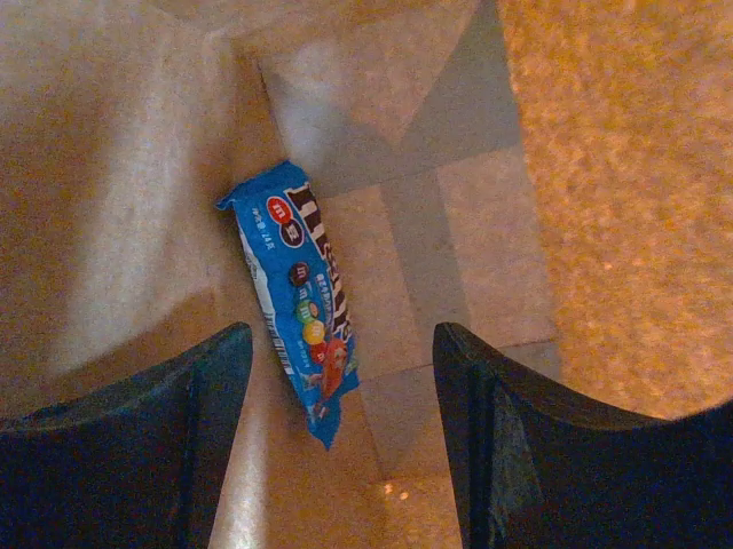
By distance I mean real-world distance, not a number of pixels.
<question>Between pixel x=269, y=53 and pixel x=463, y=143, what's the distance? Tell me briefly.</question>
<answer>About 10.6 cm.</answer>
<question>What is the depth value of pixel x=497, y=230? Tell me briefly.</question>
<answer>Around 24.1 cm.</answer>
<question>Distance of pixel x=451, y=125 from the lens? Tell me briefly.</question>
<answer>I'd say 22.8 cm.</answer>
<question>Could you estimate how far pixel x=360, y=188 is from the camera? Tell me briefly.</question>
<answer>Its depth is about 24.7 cm.</answer>
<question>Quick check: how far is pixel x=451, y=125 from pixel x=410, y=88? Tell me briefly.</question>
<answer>Around 2.8 cm, point to point.</answer>
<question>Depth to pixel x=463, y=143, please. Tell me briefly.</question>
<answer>That's 23.0 cm.</answer>
